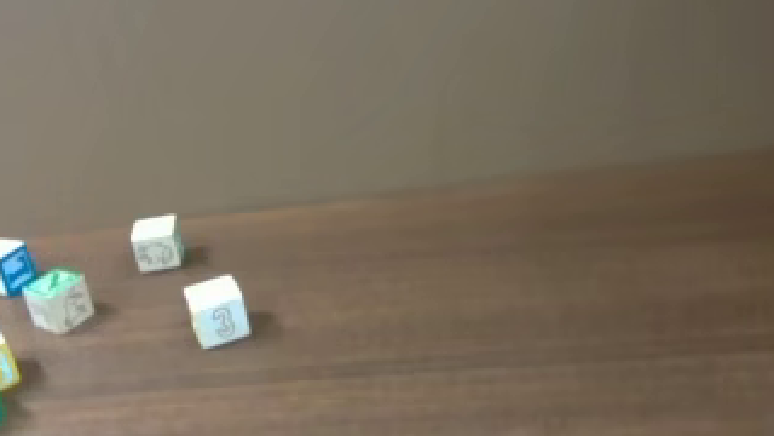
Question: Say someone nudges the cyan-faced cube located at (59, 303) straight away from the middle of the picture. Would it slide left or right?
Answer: left

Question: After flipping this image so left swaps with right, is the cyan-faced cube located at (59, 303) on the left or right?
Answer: right

